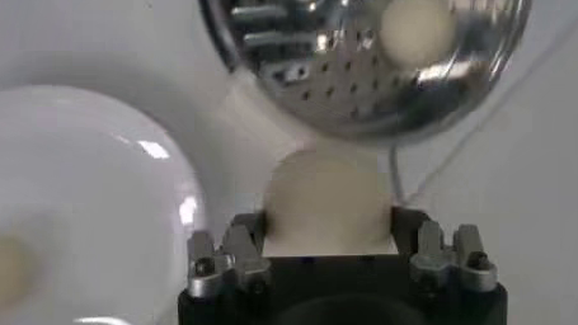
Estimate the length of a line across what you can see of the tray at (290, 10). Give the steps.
Actual size ≈ 28.8 cm
Opposite edges: (203, 15), (527, 15)
Size in the image = 527 - 203 = 324 px
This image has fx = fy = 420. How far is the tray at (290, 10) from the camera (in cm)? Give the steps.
Distance = focal length · actual size / size in the image = 420 · 28.8 / 324 = 37.3 cm
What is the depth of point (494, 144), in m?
0.626
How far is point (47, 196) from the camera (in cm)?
46.3
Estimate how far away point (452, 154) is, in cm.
62.9
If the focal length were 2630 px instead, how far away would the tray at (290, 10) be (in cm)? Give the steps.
Distance = focal length · actual size / size in the image = 2630 · 28.8 / 324 = 233.8 cm
